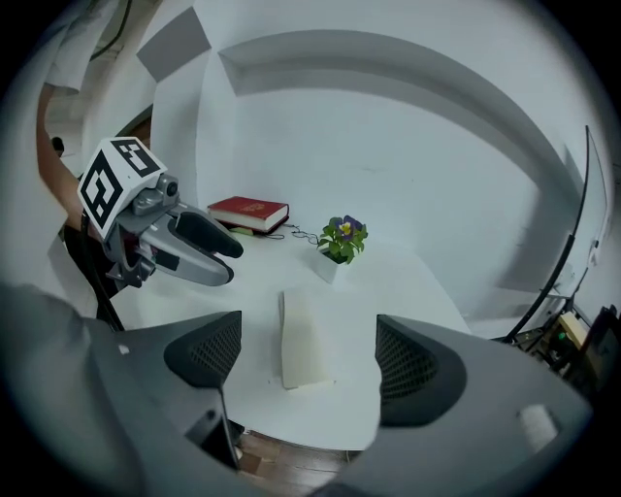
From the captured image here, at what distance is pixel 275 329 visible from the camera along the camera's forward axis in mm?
215

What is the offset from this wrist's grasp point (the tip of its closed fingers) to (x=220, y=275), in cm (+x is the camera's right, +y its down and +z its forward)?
(-8.5, -2.2, 3.1)

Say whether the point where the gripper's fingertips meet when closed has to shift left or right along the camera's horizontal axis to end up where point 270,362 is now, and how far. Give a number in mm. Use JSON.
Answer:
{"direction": "left", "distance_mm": 46}

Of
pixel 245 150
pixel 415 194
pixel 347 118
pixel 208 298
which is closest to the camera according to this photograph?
pixel 208 298

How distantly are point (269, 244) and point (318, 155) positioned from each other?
1.169ft

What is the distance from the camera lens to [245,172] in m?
0.55

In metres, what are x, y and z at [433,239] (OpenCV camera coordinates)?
(0.509, -0.025, 0.498)

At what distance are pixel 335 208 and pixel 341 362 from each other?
486 mm

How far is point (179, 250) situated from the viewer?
0.11 metres

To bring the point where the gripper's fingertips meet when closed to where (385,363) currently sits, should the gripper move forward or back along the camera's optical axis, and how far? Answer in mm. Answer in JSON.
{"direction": "back", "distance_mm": 42}

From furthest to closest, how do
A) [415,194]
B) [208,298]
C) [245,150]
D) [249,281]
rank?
[245,150]
[415,194]
[249,281]
[208,298]

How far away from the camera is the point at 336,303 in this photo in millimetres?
280

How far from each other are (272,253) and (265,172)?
347 millimetres

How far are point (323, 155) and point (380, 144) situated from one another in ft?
0.66

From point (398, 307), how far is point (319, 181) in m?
0.47

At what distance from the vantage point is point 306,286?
316 mm

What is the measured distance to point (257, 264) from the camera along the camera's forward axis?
0.36m

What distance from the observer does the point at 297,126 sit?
444 mm

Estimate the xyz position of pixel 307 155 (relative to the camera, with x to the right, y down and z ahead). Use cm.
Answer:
(-0.8, -32.5, 48.5)

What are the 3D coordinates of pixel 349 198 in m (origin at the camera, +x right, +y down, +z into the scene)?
(0.150, -0.174, 0.518)

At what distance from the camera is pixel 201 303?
0.23 meters

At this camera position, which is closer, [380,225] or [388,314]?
[388,314]

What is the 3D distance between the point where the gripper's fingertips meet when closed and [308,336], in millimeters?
110

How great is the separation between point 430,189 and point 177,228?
2.267 feet

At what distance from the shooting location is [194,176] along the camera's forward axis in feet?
1.34

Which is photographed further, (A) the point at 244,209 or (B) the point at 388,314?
(A) the point at 244,209

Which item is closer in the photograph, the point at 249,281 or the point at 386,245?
the point at 249,281
